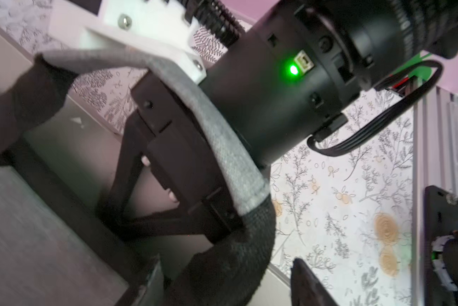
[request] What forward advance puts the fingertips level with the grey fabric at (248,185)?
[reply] Roughly 0.5 centimeters ahead of the tips.
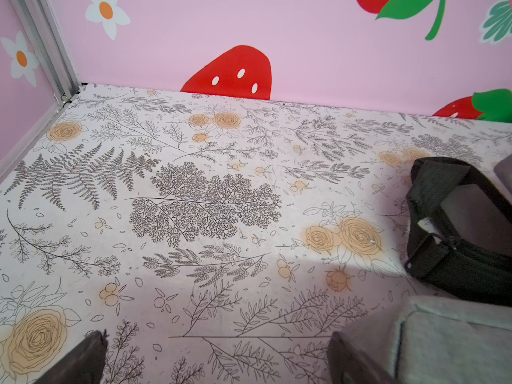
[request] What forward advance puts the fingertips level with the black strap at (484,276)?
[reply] Roughly 6.1 centimeters ahead of the tips.
